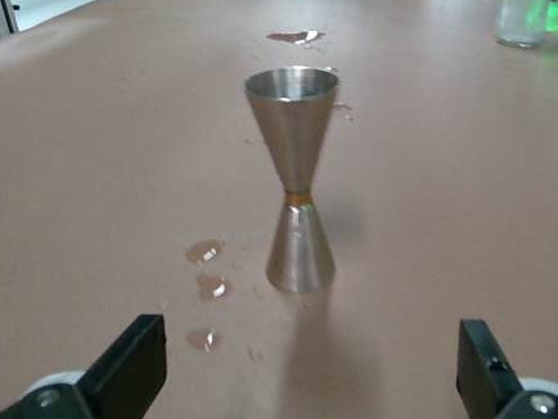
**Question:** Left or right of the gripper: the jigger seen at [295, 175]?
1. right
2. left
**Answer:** 2. left

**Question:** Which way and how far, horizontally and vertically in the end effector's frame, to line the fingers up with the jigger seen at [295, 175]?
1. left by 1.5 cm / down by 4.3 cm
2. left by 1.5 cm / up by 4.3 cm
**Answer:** 2. left by 1.5 cm / up by 4.3 cm

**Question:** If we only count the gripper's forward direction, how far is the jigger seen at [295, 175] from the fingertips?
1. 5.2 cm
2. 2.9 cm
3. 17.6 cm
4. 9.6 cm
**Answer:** 4. 9.6 cm

